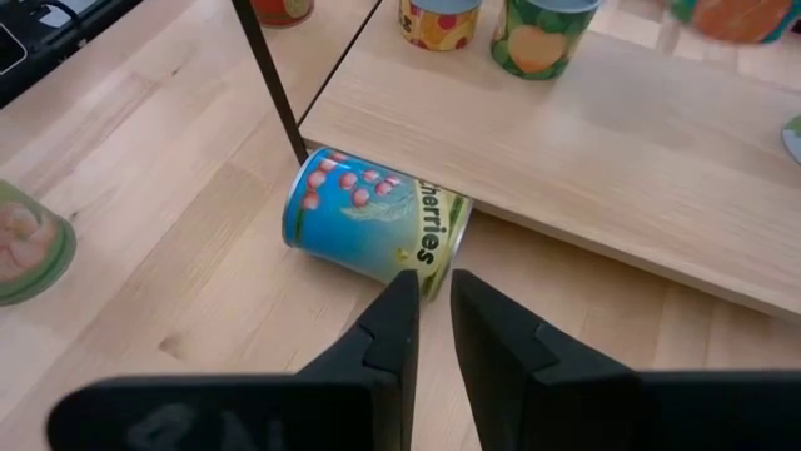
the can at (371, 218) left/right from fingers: 2.7 centimetres to the left
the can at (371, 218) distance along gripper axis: 11.6 centimetres
